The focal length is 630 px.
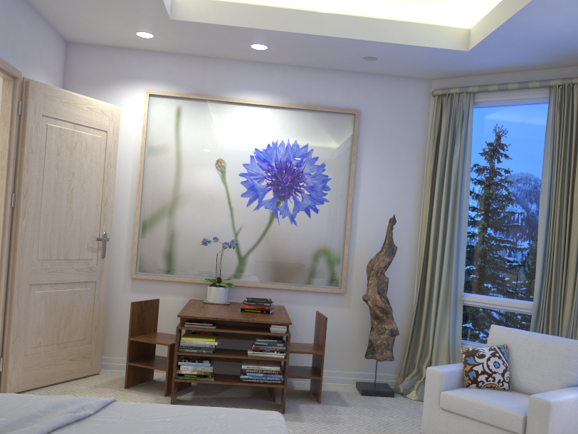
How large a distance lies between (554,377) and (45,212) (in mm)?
3331

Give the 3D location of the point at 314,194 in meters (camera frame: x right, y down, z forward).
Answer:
(0.21, -0.17, 5.02)

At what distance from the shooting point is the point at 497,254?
4.74m

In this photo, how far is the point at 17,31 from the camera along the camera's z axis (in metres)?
3.94

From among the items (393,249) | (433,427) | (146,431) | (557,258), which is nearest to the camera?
(146,431)

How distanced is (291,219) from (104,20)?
1962mm

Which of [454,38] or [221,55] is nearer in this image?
[454,38]

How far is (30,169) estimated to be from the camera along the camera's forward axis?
13.4 ft

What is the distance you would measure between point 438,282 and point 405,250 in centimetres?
39

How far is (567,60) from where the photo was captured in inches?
169

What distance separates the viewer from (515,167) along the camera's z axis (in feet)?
15.4

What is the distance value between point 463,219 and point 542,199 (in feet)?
2.03

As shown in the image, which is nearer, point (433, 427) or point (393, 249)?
point (433, 427)

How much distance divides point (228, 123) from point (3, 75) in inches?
66.2

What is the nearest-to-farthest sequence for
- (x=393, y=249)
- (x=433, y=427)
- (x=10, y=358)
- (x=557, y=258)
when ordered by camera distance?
(x=433, y=427)
(x=10, y=358)
(x=557, y=258)
(x=393, y=249)

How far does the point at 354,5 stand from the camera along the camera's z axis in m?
4.31

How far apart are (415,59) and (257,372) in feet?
8.11

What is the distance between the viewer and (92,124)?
179 inches

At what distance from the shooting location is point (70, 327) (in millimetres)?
4466

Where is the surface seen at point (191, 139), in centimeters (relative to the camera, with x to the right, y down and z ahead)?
(-76, -60, 497)

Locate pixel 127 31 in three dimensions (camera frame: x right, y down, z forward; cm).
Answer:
(-113, -130, 450)

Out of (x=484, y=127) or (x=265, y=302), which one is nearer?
(x=265, y=302)

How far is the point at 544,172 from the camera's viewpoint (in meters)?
4.43
